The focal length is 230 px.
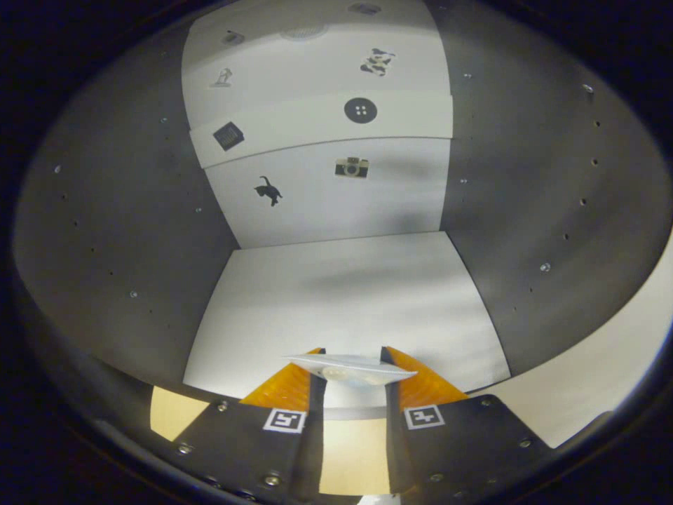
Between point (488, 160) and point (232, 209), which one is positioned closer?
point (488, 160)

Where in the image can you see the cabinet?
[125,239]

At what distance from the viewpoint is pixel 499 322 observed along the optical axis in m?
0.182

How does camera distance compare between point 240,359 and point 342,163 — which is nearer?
point 240,359

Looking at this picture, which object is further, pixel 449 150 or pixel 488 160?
pixel 449 150

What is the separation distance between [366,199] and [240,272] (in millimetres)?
222

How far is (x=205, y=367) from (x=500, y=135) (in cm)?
40.7

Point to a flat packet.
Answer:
(352, 367)

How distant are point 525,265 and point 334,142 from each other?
0.268 metres

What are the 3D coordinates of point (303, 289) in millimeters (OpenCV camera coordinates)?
(-40, 51, 275)

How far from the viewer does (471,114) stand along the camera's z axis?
0.579ft

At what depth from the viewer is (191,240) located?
26.1cm

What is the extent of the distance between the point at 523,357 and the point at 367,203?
11.80 inches

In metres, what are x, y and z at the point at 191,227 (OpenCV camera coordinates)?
(-0.195, -0.040, 0.264)

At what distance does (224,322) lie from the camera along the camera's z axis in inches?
9.78

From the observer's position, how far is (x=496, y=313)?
0.189m

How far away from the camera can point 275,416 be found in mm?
63

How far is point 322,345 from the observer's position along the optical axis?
21.0 centimetres

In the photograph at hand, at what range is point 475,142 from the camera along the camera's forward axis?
19.1 centimetres
